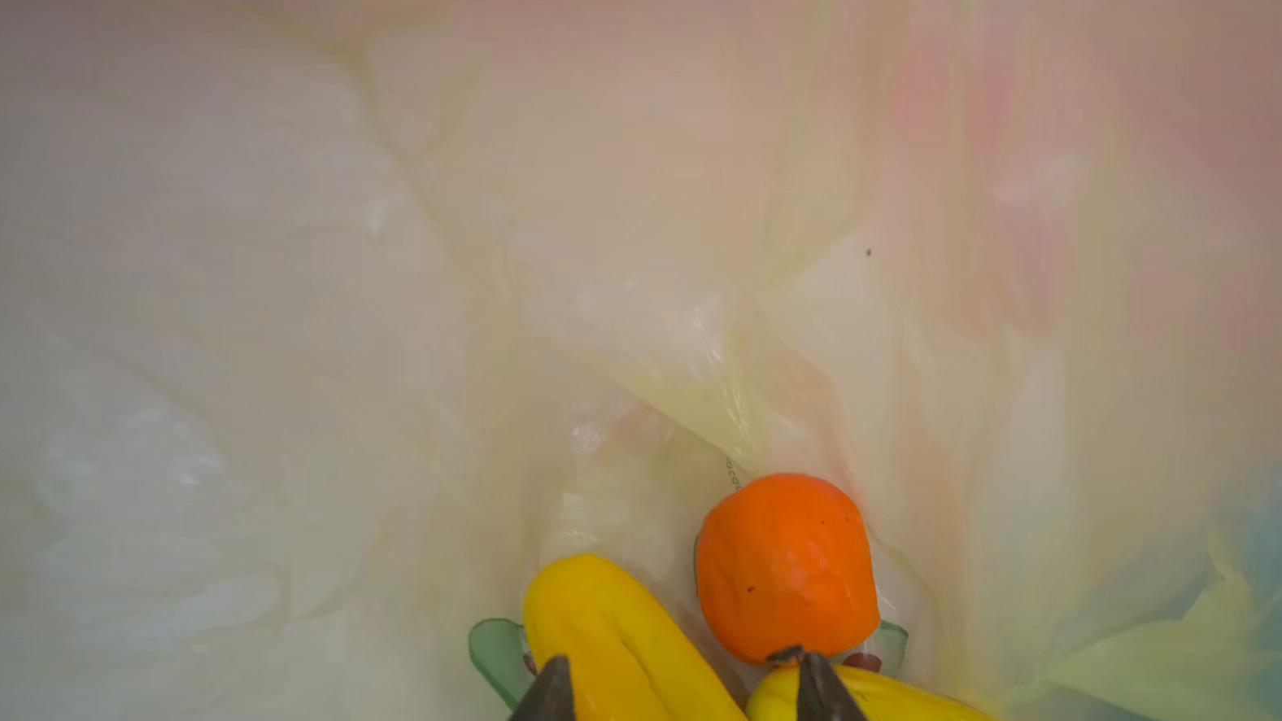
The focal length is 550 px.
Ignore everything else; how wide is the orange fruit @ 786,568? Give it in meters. ~0.070 meters
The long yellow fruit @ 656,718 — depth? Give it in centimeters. ~18.0 centimeters
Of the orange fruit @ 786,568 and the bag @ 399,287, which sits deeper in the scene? the bag
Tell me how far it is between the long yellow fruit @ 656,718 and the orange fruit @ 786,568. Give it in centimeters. ~6.7 centimeters
